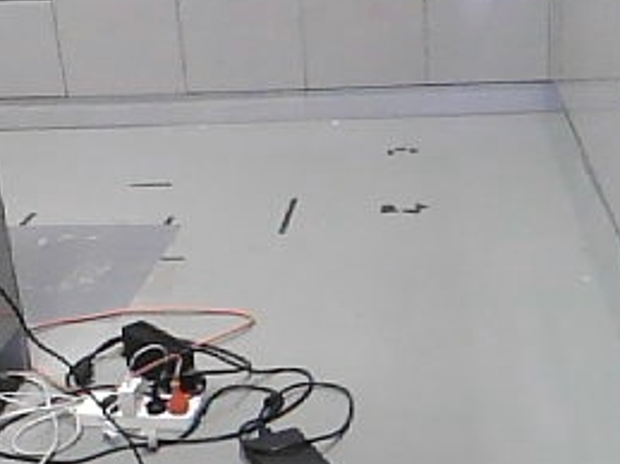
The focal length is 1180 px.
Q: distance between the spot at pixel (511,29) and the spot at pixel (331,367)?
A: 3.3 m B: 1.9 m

B: 1.9 m

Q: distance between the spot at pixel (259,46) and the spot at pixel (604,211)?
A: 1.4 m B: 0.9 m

A: 1.4 m

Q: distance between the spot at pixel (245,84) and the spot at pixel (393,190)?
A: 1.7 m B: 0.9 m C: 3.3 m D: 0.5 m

B: 0.9 m

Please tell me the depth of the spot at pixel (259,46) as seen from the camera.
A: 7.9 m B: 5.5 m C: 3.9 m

C: 3.9 m

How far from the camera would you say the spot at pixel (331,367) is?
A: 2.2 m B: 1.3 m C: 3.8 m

A: 2.2 m

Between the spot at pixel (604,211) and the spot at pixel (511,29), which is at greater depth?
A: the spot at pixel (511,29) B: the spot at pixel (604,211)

A: the spot at pixel (511,29)

